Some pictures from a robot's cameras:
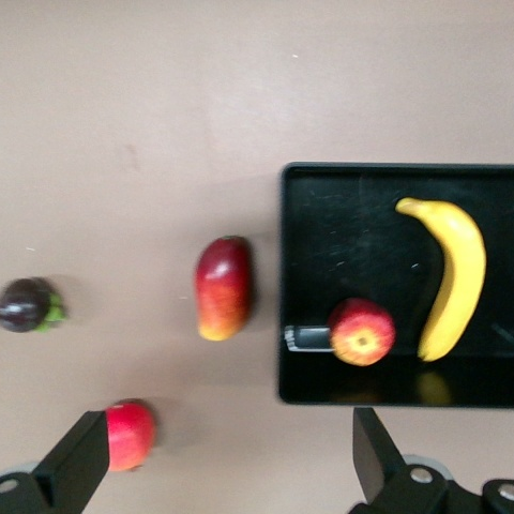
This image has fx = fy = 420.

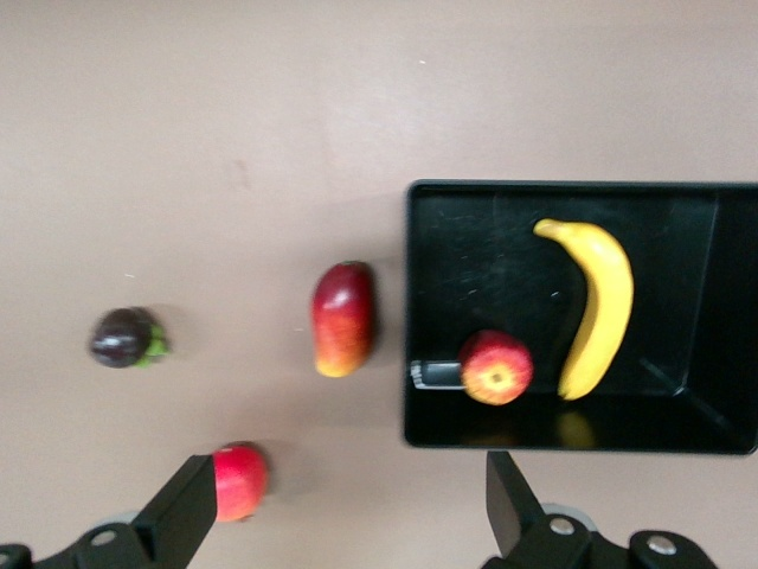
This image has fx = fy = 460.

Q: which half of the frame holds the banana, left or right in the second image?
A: right
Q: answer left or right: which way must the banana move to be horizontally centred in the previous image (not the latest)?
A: left
